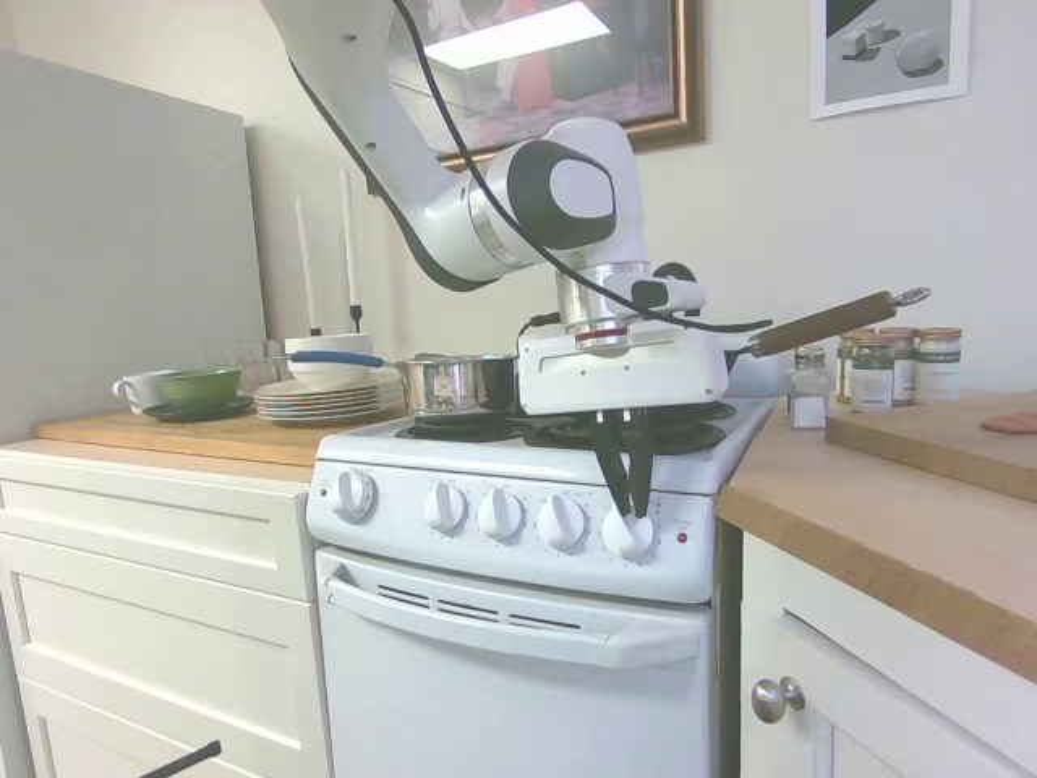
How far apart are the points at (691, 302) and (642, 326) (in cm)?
4.4
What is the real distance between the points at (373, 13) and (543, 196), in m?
0.164
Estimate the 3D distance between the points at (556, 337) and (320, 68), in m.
0.291
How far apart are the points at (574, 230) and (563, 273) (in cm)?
9.3
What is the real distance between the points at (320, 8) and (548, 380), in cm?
34.6
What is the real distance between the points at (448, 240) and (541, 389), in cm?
17.0
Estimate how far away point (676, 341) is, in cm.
53.3
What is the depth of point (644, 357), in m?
0.550
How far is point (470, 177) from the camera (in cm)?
51.2
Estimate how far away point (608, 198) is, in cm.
51.2
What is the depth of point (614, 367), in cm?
56.7
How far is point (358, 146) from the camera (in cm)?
51.2
